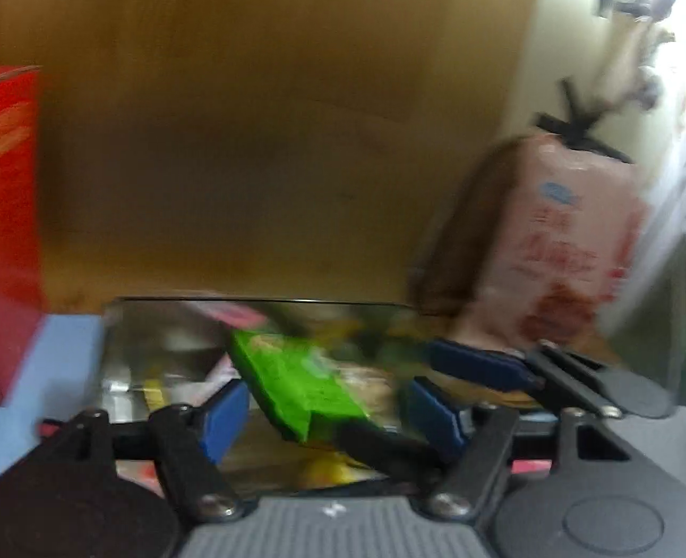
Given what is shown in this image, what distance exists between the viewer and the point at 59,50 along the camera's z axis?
0.588 ft

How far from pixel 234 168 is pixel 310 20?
12.3cm

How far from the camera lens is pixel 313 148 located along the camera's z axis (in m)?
0.29

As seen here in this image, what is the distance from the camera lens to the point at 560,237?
34.9cm

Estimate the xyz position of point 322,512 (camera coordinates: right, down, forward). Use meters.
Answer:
(-0.003, 0.037, 0.055)

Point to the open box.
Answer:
(122, 349)

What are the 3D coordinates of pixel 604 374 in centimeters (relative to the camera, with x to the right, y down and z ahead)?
(14.3, 5.0, 17.7)

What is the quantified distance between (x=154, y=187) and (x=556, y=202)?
1.161 feet

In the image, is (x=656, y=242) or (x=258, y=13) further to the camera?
(x=656, y=242)

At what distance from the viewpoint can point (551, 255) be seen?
355mm

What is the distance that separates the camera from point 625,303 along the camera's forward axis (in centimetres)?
54.3

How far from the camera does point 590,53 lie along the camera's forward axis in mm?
314

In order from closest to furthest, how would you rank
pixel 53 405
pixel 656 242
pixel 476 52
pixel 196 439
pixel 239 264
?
1. pixel 196 439
2. pixel 53 405
3. pixel 476 52
4. pixel 239 264
5. pixel 656 242

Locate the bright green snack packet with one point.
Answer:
(295, 381)

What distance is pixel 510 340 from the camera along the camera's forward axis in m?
0.40

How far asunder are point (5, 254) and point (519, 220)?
16.40 inches

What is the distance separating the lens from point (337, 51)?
9.64 inches

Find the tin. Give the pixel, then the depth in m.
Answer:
(154,349), 0.219 m

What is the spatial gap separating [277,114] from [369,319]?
16.1 centimetres

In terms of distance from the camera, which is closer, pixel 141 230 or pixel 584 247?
pixel 141 230
